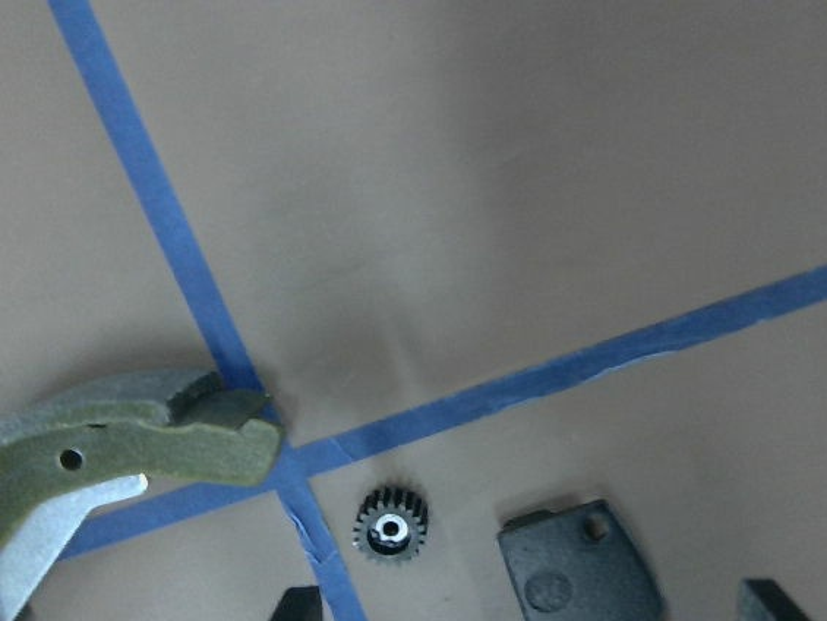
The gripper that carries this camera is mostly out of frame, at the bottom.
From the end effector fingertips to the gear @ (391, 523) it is 2 inches.
